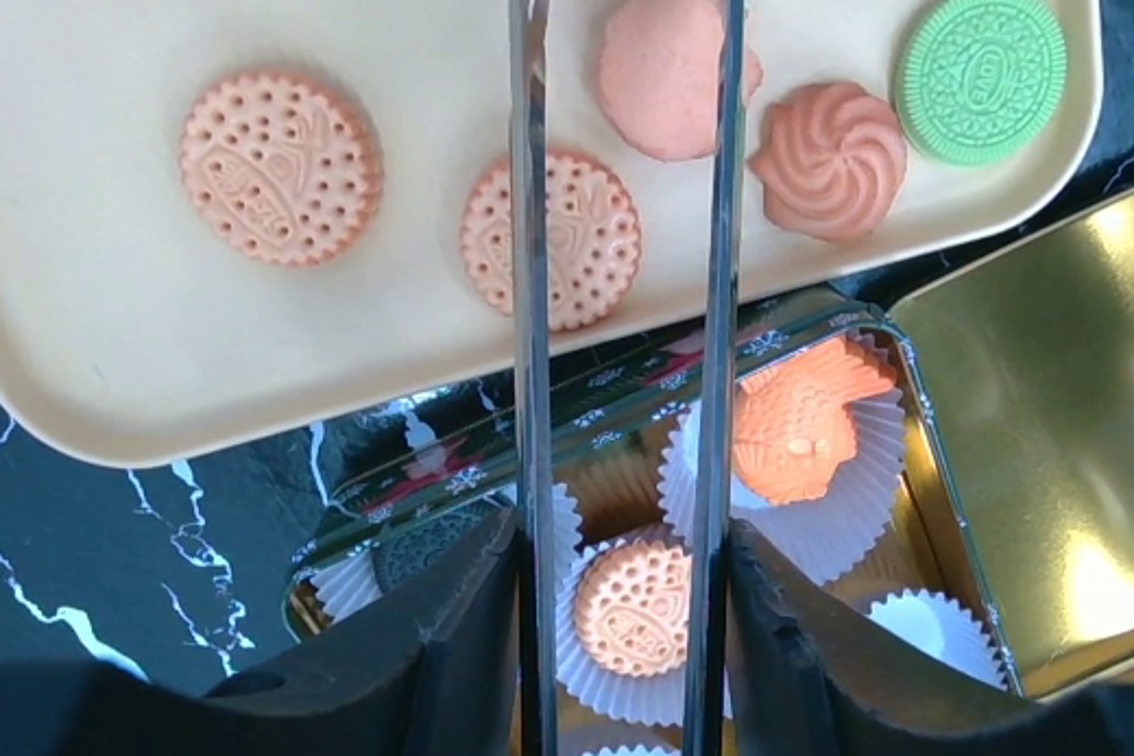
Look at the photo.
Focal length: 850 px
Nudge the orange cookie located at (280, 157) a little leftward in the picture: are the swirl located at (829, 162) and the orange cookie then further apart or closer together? further apart
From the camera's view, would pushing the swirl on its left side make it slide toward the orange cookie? no
